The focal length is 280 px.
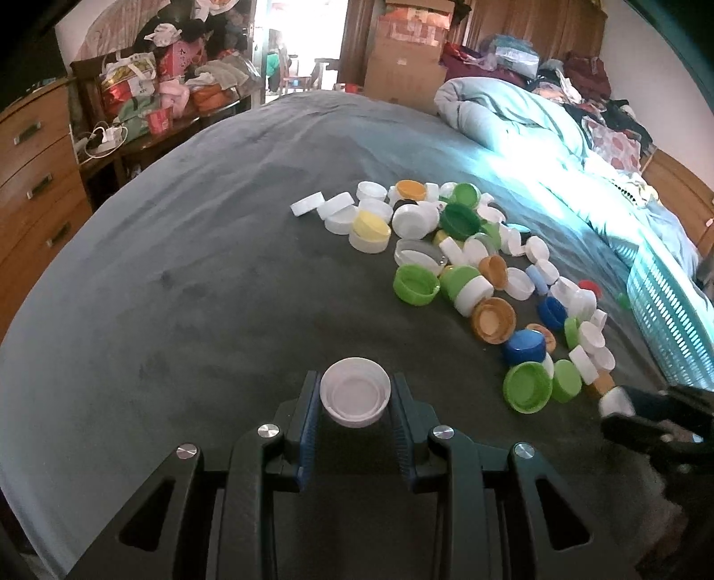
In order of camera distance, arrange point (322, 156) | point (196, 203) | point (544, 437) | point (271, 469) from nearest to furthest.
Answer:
point (271, 469) < point (544, 437) < point (196, 203) < point (322, 156)

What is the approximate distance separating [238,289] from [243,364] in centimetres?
5.5

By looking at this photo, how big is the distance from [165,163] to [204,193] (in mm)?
157

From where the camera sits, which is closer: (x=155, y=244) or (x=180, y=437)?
(x=180, y=437)

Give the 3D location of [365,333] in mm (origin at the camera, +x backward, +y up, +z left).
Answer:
(-159, -15, -7)

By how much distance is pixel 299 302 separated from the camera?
0.167 meters

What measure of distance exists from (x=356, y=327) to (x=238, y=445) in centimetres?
10.2

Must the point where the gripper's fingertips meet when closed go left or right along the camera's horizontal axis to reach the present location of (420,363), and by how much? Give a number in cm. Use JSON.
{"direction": "right", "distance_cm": 3.9}

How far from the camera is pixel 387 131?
50.8 cm

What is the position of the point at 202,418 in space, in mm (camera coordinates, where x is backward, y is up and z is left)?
(-110, -53, 72)

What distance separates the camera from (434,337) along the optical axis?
0.536 ft

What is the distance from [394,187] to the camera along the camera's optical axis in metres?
0.252

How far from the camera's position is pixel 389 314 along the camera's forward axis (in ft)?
0.559

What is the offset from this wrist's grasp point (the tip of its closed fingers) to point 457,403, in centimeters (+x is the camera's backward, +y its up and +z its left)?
(-0.5, -1.7, -5.7)

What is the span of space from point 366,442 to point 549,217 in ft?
1.635

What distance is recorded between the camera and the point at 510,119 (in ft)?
2.231

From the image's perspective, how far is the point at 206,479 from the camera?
61 mm

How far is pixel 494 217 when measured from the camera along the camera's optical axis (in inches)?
10.25

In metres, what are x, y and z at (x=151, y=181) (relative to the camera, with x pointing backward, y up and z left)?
(-0.257, 0.165, 0.261)

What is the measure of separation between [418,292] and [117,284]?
223 mm

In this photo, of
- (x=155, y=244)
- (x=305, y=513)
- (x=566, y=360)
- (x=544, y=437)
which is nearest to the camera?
(x=305, y=513)

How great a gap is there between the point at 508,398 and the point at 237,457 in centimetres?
13.6

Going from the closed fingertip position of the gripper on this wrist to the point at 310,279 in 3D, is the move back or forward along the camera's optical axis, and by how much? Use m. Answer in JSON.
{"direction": "forward", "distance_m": 0.051}

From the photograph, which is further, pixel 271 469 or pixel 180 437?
pixel 180 437

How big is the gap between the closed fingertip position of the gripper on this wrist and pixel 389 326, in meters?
0.047

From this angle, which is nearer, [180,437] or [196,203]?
[180,437]

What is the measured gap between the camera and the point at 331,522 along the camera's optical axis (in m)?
0.090
